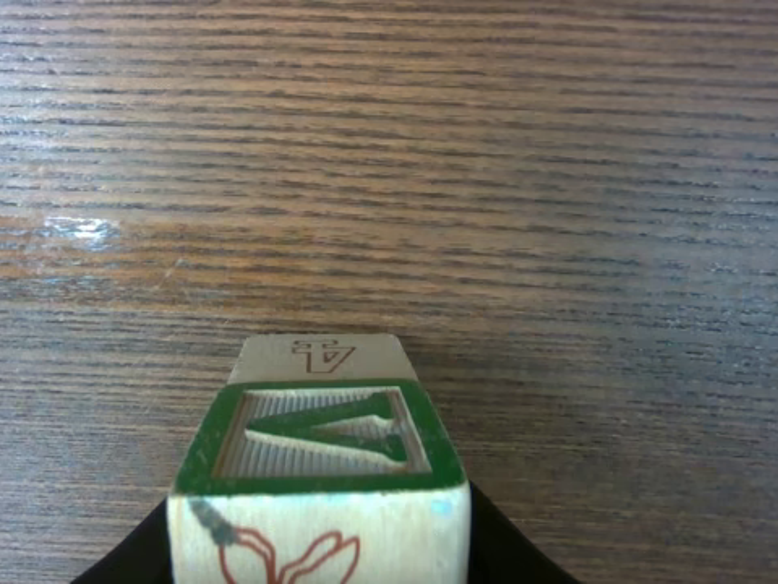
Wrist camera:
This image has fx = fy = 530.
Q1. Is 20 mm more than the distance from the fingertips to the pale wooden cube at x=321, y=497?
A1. no

